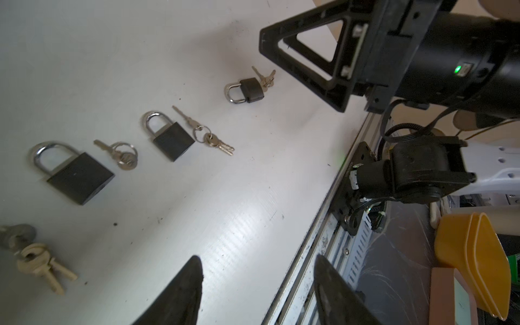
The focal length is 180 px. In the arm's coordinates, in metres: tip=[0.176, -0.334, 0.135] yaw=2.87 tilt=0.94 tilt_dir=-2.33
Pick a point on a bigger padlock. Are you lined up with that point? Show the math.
Bigger padlock: at (80, 179)
Spot straight below the gripper: (195, 248)
Offset right in the picture ≈ -0.102 m
Offset up in the picture ≈ 0.054 m
Picture right, in the arm's axes = (cos(yaw), sin(yaw)) = (cos(2.87), sin(2.87)) = (-0.963, 0.268)
Picture up, in the arm's axes = (-sin(yaw), cos(yaw)) = (-0.268, -0.963)
Move = offset right × picture right + offset up × picture up = -0.102 × (-0.963, 0.268) + 0.054 × (-0.268, -0.963) = (0.084, -0.079) m
Goal = tip + move = (0.176, -0.334) + (0.084, -0.079) = (0.260, -0.413) m
Length of the move = √(0.084² + (-0.079)²) = 0.115 m
Lined up (within 0.02 m)? 0.115 ≥ 0.02, so no
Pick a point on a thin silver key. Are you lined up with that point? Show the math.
Thin silver key: at (192, 122)
Spot straight below the gripper: (195, 248)
Offset right in the picture ≈ -0.020 m
Offset up in the picture ≈ 0.129 m
Picture right, in the arm's axes = (cos(yaw), sin(yaw)) = (cos(2.87), sin(2.87)) = (-0.963, 0.268)
Picture up, in the arm's axes = (-sin(yaw), cos(yaw)) = (-0.268, -0.963)
Move = offset right × picture right + offset up × picture up = -0.020 × (-0.963, 0.268) + 0.129 × (-0.268, -0.963) = (-0.015, -0.130) m
Goal = tip + move = (0.176, -0.334) + (-0.015, -0.130) = (0.161, -0.464) m
Length of the move = √((-0.015)² + (-0.130)²) = 0.131 m
Lined up (within 0.02 m)? 0.131 ≥ 0.02, so no
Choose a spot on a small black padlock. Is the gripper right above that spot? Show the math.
Small black padlock: at (174, 140)
Spot straight below the gripper: (195, 248)
Offset right in the picture ≈ -0.038 m
Offset up in the picture ≈ 0.102 m
Picture right, in the arm's axes = (cos(yaw), sin(yaw)) = (cos(2.87), sin(2.87)) = (-0.963, 0.268)
Picture up, in the arm's axes = (-sin(yaw), cos(yaw)) = (-0.268, -0.963)
Move = offset right × picture right + offset up × picture up = -0.038 × (-0.963, 0.268) + 0.102 × (-0.268, -0.963) = (0.009, -0.108) m
Goal = tip + move = (0.176, -0.334) + (0.009, -0.108) = (0.185, -0.442) m
Length of the move = √(0.009² + (-0.108)²) = 0.108 m
Lined up (within 0.02 m)? 0.108 ≥ 0.02, so no
